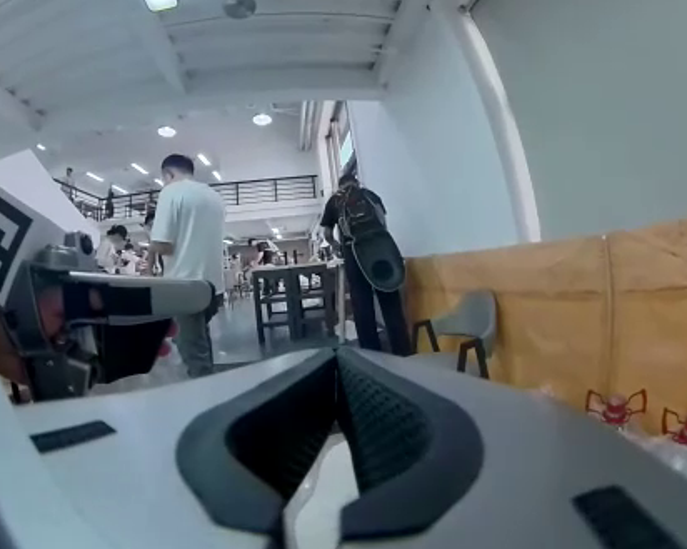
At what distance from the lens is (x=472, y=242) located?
4.681ft

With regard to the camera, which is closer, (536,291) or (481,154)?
(536,291)

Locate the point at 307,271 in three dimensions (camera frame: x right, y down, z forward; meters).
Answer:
(-0.383, -0.031, 2.684)

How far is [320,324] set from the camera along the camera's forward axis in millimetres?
2916

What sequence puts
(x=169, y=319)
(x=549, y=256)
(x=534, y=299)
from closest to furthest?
(x=169, y=319) → (x=549, y=256) → (x=534, y=299)

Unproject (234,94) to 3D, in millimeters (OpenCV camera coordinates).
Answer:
(-1003, -1600, 1781)

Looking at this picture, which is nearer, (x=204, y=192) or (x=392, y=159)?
(x=204, y=192)

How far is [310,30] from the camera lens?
1.434m

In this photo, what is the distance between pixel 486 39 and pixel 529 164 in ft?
2.819

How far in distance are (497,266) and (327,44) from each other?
86.91 inches

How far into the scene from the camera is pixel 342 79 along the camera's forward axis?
197.0 centimetres

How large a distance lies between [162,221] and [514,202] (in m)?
1.783

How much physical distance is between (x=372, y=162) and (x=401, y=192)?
0.816 m

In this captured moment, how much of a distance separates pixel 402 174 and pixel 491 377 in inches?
68.77

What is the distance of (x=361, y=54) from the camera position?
5.872 ft

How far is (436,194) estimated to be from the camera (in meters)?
1.700

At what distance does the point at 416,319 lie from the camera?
2.202 m

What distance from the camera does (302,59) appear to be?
5.798 ft

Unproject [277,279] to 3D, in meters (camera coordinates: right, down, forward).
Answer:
(-0.704, 0.064, 2.660)

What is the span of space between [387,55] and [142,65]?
2241mm

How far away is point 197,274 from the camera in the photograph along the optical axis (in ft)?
4.050

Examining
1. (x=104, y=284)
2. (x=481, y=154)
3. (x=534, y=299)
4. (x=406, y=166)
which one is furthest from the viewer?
(x=406, y=166)
